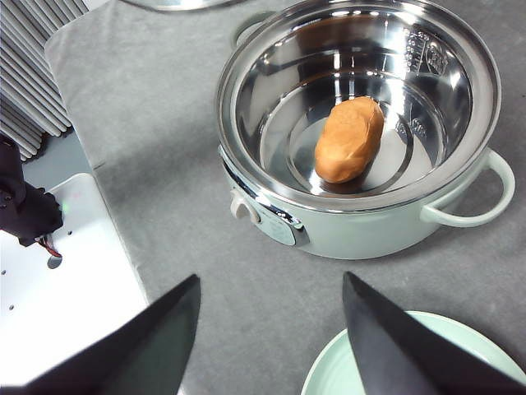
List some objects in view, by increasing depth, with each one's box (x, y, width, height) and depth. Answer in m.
orange bread roll: [315, 96, 69, 88]; 0.339 m
light green plate: [301, 311, 225, 84]; 0.343 m
light green electric pot: [217, 0, 297, 259]; 0.352 m

